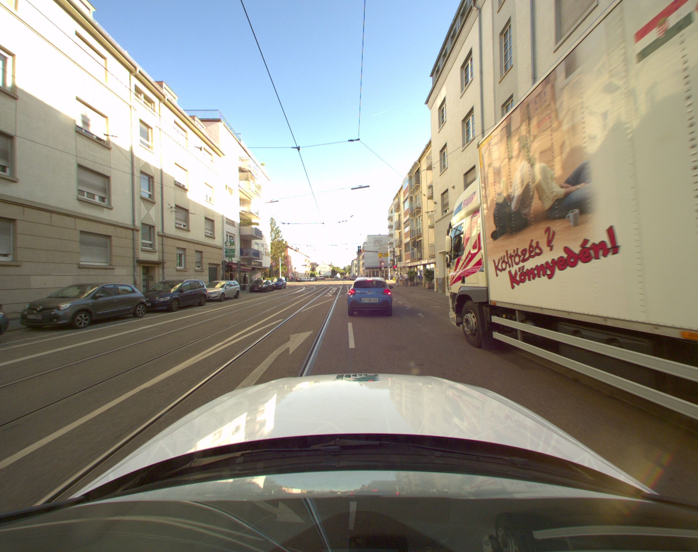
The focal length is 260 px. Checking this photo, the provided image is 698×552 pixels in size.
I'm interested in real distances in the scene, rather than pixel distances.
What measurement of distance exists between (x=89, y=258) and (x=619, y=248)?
1943cm

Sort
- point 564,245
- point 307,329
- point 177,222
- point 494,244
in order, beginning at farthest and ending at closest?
point 177,222 → point 307,329 → point 494,244 → point 564,245

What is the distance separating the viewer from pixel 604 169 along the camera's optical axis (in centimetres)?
247

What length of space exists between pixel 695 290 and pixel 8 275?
1771 centimetres

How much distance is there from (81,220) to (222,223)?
49.1 feet

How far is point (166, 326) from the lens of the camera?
8.64 metres

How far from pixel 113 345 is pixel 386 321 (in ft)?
23.4

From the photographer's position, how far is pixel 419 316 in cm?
960

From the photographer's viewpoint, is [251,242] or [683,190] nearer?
[683,190]

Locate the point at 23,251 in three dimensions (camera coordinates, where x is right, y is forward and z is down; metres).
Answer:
(-13.29, 10.51, -0.92)

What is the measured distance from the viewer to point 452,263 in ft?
21.4

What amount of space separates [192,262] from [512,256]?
24.1 metres

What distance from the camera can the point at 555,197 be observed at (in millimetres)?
3072

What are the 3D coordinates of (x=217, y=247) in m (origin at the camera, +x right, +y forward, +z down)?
(-13.70, 26.24, -2.69)

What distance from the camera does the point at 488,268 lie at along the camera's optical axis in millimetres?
4625

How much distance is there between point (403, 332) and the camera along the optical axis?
274 inches

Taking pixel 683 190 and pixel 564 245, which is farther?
pixel 564 245

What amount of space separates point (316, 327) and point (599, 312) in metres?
6.40

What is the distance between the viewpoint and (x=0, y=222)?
32.7ft

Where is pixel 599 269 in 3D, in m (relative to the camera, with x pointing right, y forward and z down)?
(2.42, 2.57, -0.05)

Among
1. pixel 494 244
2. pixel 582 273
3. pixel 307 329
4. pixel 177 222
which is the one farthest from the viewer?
pixel 177 222

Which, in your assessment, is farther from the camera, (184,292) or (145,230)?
(145,230)

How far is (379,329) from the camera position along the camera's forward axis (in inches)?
287
